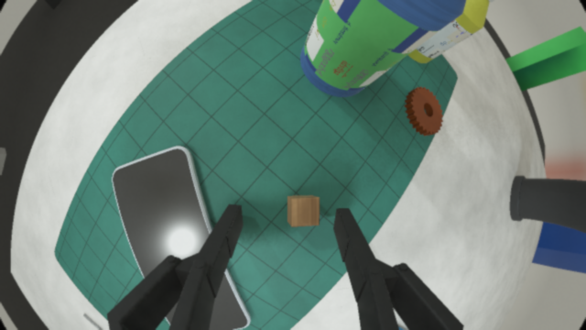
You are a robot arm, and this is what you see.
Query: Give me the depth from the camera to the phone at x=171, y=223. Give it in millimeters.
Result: around 123 mm
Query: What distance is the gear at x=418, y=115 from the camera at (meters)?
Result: around 0.165 m
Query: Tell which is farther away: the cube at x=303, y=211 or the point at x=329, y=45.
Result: the cube at x=303, y=211
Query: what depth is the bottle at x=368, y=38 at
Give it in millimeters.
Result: around 86 mm
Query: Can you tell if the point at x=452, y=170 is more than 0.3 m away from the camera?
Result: no
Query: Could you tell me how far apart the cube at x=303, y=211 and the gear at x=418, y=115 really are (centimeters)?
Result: around 14.0 cm
